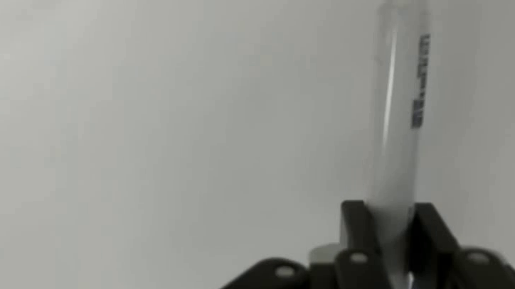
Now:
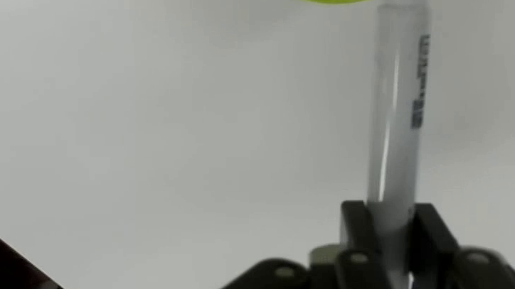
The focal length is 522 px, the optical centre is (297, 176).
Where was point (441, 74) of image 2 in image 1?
[239, 79]
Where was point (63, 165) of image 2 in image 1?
out of view
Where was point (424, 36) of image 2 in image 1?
moved
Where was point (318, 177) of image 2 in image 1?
[128, 207]
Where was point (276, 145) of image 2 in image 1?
[75, 167]
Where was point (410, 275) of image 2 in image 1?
on the gripper
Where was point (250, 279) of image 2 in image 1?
on the gripper
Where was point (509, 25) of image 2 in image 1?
[300, 19]
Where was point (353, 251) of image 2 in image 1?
on the gripper
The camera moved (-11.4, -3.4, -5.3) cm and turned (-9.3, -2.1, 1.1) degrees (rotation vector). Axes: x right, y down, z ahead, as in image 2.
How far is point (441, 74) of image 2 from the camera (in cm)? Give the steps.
Same point in image 1: (239, 79)
Lens distortion: small
Without the rotation = (239, 79) rotated by (9.3, 2.1, -1.1) degrees = (253, -11)
Disparity in x = 253 - 441 = -188 px
Pixels from centre = 253 - 297 = -44 px
Depth = (focal length * move right - pixels from centre * move ahead) / disparity = (522 * (-11.4) - (-44) * (-5.3)) / (-188) = (-5950.8 - 233.2) / (-188) = -6184 / (-188) = 32.9 cm
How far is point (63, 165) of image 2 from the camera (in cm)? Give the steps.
Same point in image 1: out of view, so can't triangulate
Estimated depth ~ 43.0 cm
